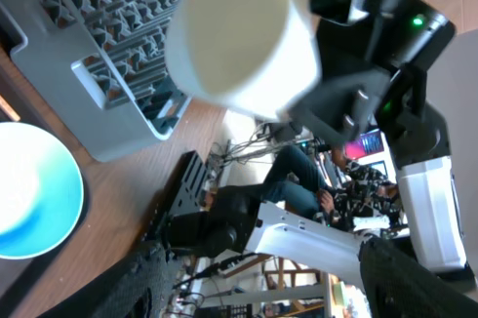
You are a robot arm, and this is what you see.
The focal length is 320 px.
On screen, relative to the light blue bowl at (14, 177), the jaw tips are lower.
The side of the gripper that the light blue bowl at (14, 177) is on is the left.
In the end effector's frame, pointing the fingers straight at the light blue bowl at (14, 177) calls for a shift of 242 mm left and 94 mm down.
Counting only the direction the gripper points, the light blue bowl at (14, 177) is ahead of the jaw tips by 191 mm.
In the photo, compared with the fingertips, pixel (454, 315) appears lower.
